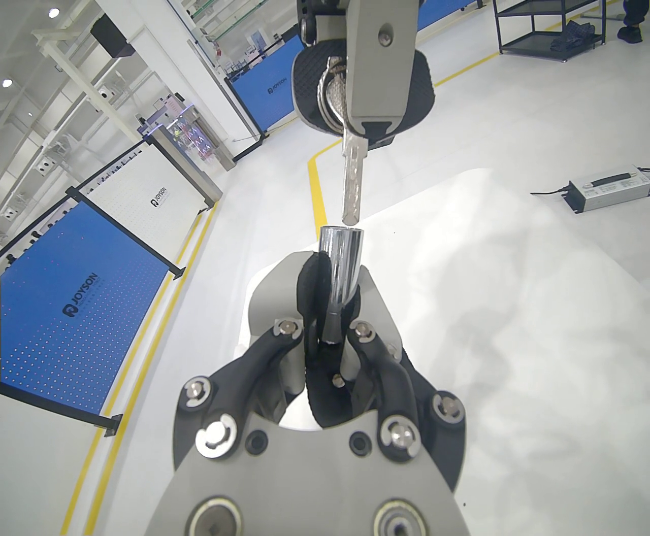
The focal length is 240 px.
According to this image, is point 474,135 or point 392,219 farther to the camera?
point 474,135

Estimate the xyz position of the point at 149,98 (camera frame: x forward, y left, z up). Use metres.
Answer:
(4.177, 2.935, 3.161)

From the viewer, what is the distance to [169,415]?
1.380m

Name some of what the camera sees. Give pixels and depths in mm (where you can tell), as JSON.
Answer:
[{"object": "grey power box", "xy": [609, 188]}, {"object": "silver key blade", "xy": [353, 178], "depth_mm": 106}, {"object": "chrome lock cylinder", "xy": [339, 264], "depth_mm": 98}]

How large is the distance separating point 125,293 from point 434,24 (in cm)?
583.7

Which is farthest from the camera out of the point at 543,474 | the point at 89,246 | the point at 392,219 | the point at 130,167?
the point at 130,167

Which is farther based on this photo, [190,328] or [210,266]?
[210,266]

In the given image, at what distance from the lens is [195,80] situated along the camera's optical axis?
3.921m

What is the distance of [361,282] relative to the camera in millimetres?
112

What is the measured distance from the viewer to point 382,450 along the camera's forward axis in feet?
0.191

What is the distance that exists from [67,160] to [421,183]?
6229mm

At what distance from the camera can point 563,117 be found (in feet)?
4.110

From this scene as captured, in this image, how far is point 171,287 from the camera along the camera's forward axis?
101.98 inches

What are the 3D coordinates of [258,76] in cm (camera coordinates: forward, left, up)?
(412.1, 93.1, 343.9)

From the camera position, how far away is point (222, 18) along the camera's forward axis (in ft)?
12.610

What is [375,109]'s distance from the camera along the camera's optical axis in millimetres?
95

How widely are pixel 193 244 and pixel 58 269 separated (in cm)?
148.0

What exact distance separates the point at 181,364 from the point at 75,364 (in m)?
0.709
